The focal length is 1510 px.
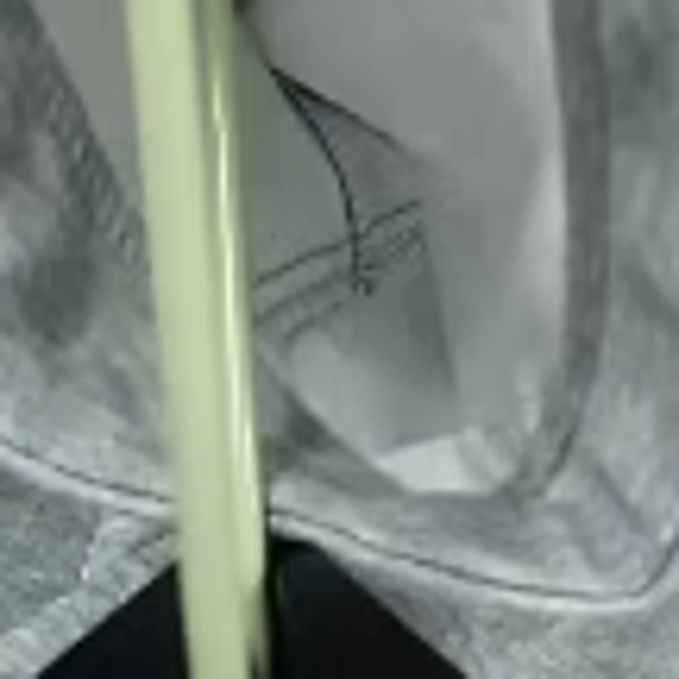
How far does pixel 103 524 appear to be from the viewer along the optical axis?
287 millimetres

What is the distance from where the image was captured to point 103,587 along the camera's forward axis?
274 millimetres

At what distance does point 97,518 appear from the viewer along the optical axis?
288 millimetres

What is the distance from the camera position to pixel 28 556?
0.933 feet

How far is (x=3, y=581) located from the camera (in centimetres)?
28.0
